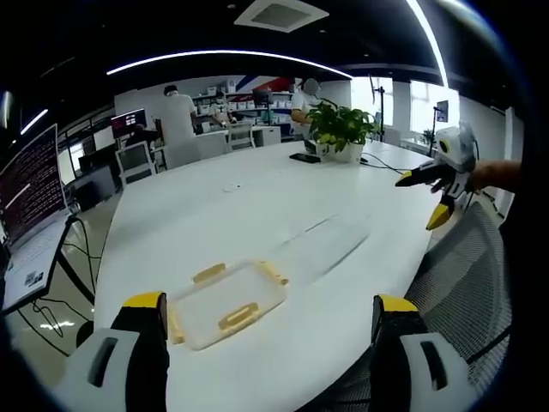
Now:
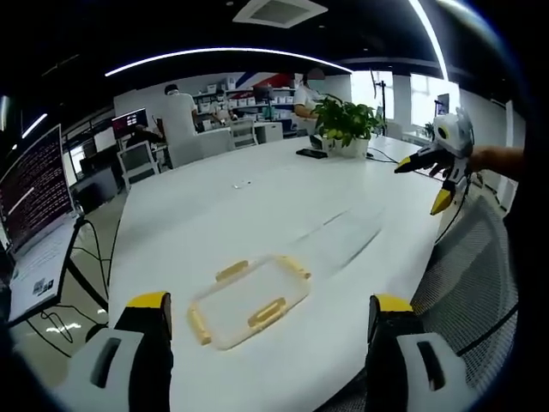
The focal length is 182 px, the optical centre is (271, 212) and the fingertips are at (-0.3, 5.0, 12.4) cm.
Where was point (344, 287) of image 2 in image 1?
[324, 294]
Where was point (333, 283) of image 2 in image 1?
[313, 290]
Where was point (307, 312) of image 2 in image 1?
[281, 319]
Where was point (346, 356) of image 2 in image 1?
[330, 363]
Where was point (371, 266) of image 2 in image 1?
[355, 274]
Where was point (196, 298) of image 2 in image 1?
[174, 298]
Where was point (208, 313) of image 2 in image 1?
[185, 314]
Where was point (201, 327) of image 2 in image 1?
[176, 327]
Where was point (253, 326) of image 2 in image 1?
[224, 329]
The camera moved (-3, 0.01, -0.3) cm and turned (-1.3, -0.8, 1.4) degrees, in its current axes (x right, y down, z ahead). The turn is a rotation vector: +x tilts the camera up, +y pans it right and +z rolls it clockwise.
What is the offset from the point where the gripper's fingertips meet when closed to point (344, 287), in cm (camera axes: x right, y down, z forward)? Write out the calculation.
In image 1: (324, 294)
Lens distortion: too large to triangulate
Estimated depth ≈ 25.7 cm
Right of the camera ≈ 11.7 cm
Down from the camera ≈ 12.0 cm
From the fingertips = (right, down, depth) − fingertips = (11.7, 12.0, 25.7) − (-0.3, 5.0, 12.4) = (12.0, 7.0, 13.3) cm
Between the fingers? no
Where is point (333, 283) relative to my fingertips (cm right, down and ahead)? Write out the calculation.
In image 1: (313, 290)
Lens distortion: too large to triangulate
Estimated depth ≈ 26.7 cm
Right of the camera ≈ 10.0 cm
Down from the camera ≈ 11.6 cm
From the fingertips = (right, down, depth) − fingertips = (10.0, 11.6, 26.7) − (-0.3, 5.0, 12.4) = (10.3, 6.6, 14.3) cm
Between the fingers? no
